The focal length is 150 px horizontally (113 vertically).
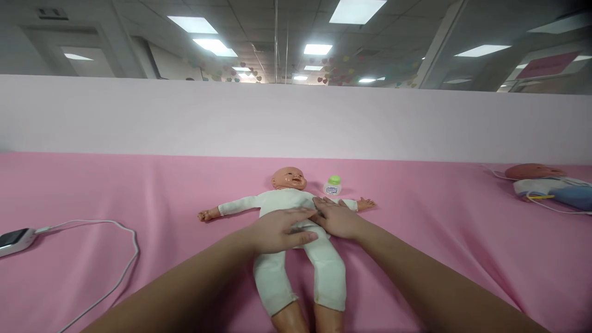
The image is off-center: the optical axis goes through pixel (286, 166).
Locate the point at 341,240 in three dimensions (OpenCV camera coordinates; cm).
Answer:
(13.2, 23.6, 35.5)

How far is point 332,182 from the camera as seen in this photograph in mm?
489

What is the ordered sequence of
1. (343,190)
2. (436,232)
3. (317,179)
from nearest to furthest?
(436,232) → (343,190) → (317,179)

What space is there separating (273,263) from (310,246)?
7.6 cm

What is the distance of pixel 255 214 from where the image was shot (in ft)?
1.37

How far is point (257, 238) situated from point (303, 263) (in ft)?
0.46

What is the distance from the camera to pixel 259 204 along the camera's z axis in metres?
0.43

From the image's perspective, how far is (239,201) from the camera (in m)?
0.43

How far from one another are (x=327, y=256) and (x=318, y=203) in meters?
0.17

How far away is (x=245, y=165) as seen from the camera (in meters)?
0.74

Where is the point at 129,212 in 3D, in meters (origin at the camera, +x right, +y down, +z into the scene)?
(-0.464, 0.183, 0.438)

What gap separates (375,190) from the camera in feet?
1.81

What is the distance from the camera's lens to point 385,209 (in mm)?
453

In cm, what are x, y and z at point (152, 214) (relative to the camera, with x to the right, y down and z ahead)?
(-38.7, 18.7, 42.8)

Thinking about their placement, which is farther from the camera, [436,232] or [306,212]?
[436,232]

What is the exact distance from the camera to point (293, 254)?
1.062 ft

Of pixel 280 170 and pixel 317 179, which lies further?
pixel 317 179

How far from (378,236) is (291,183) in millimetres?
252

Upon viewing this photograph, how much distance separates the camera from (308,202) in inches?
16.28

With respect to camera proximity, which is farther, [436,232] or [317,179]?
[317,179]

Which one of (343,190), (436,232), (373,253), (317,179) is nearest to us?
(373,253)

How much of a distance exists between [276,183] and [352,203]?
0.24 metres

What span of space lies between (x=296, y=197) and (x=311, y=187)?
163mm
